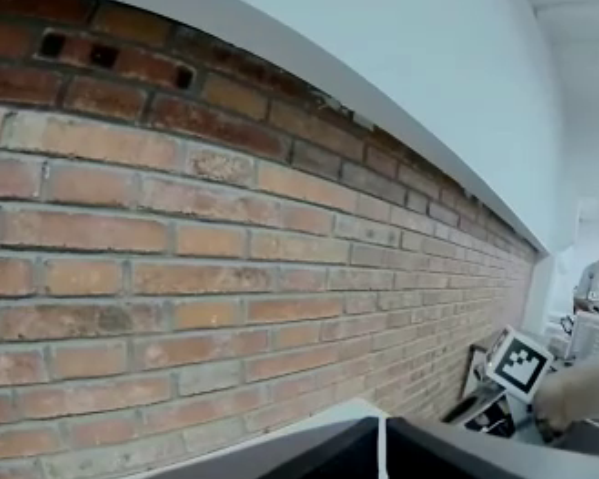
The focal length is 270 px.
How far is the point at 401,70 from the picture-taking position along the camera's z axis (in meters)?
0.451

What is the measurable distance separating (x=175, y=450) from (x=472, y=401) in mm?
502

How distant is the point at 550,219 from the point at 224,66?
2554 mm

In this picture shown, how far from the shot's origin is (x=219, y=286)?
45.6 cm

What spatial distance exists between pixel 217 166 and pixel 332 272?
309 millimetres

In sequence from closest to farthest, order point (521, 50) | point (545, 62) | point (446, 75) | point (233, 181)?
point (233, 181), point (446, 75), point (521, 50), point (545, 62)

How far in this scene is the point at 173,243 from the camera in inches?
16.27

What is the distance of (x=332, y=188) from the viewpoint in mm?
573

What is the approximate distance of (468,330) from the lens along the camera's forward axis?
1132mm

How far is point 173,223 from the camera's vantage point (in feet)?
1.353

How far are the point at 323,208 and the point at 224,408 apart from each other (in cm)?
43.3

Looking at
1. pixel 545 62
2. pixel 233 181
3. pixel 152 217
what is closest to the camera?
pixel 152 217

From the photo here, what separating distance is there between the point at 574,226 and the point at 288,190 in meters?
2.882

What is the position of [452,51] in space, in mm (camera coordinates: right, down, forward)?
(334, -472, 547)

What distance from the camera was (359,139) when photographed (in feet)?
1.976

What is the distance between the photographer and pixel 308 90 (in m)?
0.518

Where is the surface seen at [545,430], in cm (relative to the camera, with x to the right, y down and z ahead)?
(29.0, 23.0, 19.5)

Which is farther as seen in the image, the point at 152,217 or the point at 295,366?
the point at 295,366

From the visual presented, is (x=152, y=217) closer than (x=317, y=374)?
Yes

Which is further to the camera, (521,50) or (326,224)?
(521,50)

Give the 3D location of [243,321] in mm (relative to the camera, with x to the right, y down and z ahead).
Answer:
(-103, 142, 481)

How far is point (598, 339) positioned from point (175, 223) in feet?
5.321

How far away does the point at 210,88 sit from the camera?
16.63 inches
